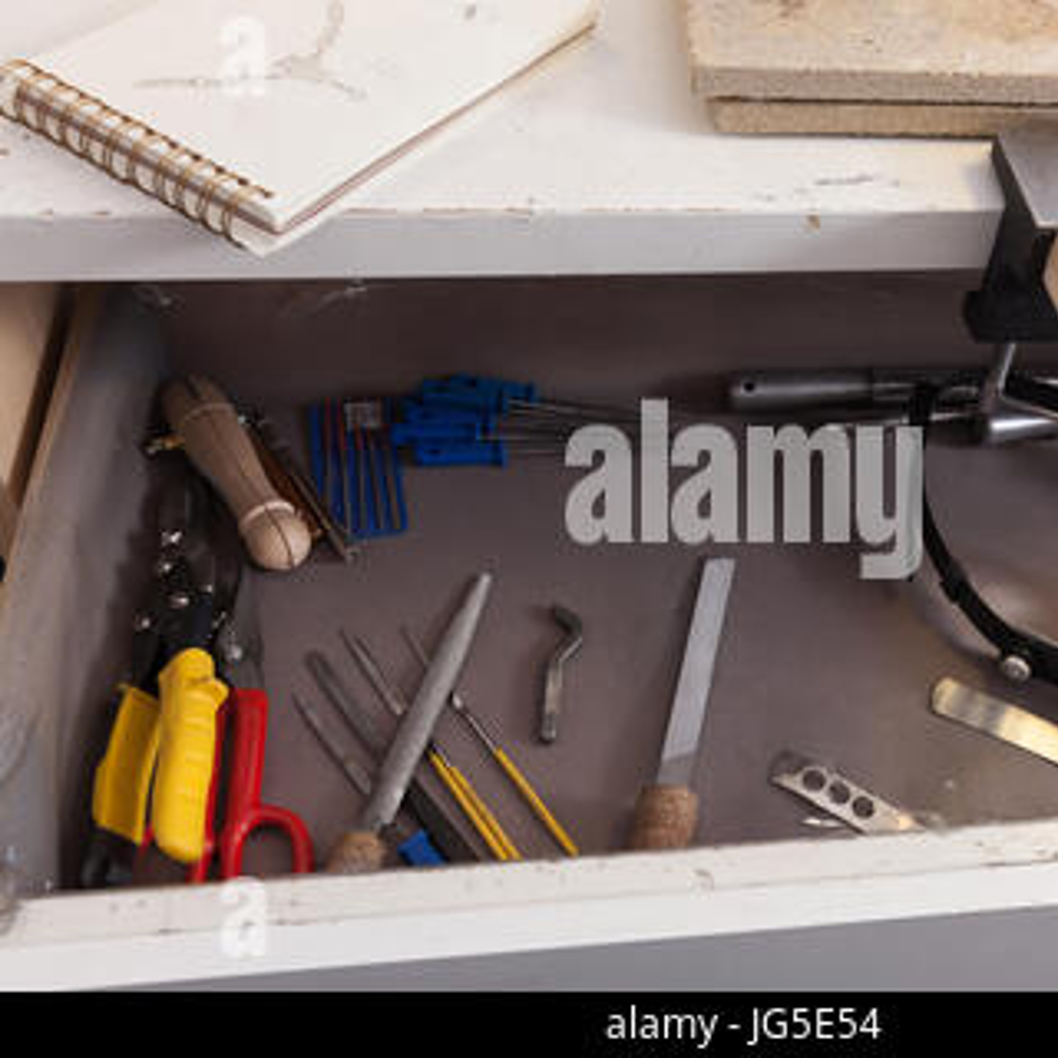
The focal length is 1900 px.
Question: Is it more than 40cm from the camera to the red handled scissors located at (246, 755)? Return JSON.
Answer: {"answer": true}

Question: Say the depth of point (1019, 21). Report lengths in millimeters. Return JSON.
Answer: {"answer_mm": 877}

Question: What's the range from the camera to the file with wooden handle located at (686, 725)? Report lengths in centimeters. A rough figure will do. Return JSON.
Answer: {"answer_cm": 97}

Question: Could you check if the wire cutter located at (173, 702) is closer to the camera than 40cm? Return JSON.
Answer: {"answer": false}

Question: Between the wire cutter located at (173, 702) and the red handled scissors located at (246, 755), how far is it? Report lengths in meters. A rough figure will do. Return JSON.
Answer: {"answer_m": 0.05}

